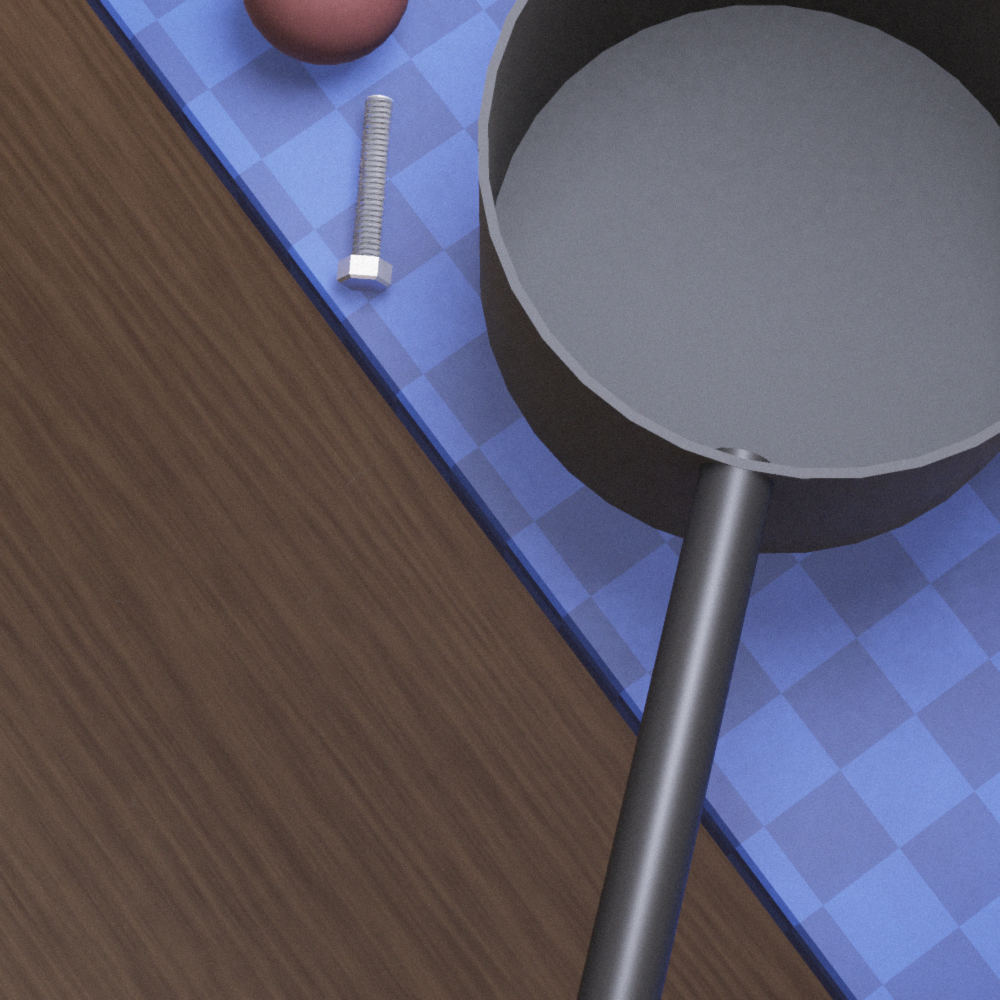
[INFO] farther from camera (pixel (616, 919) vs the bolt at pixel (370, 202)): the bolt at pixel (370, 202)
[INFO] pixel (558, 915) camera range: 1.632 metres
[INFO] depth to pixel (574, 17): 0.892 metres
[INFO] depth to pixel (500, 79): 0.835 metres
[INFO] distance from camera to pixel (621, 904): 0.743 metres
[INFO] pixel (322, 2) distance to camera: 0.894 metres
